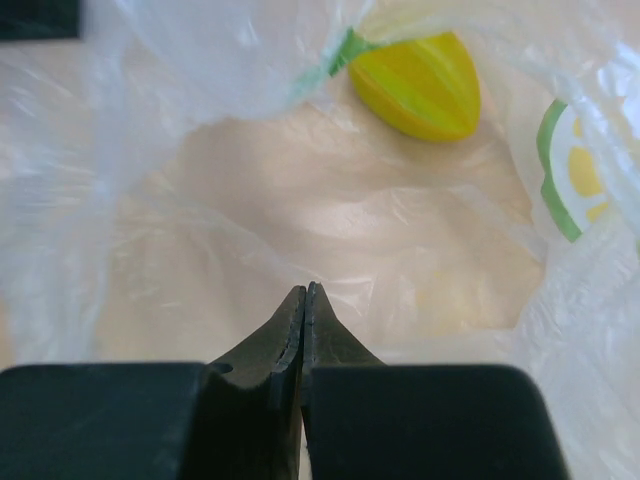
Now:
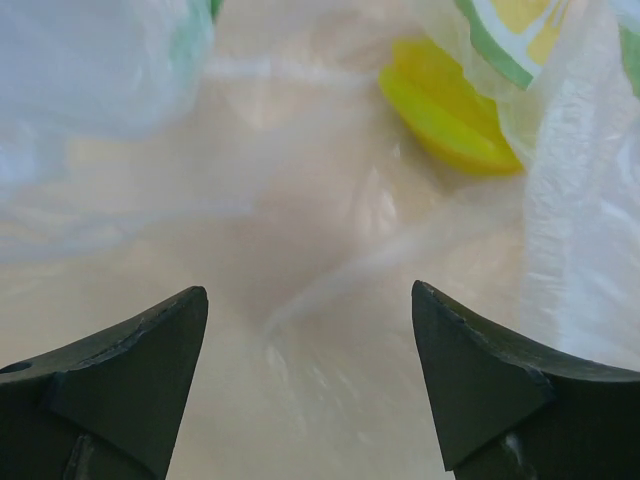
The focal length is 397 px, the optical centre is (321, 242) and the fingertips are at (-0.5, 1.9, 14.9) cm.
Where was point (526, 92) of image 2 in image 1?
[570, 244]
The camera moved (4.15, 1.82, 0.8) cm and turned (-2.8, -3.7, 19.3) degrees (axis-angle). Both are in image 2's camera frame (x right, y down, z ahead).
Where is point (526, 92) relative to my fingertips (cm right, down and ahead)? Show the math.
In image 1: (570, 244)
Lens distortion: small
Without the rotation = (570, 244) rotated by (2.8, 3.7, -19.3) degrees = (591, 134)
Parallax in x = 591 - 526 = 65 px
Pixels from centre = 591 - 321 = 270 px
Depth = (focal length × move right - pixels from centre × move ahead) / parallax = (397 × 4.15 - 270 × 0.8) / 65 = (1647.55 - 216) / 65 = 1431.55 / 65 = 22.0 cm
Right of the camera ≈ 11.5 cm
Down from the camera ≈ -8.5 cm
Offset = (right, down, depth) - fingertips = (11.5, -8.5, 22.0) - (-0.5, 1.9, 14.9) = (12.0, -10.4, 7.1) cm
Between the fingers? no
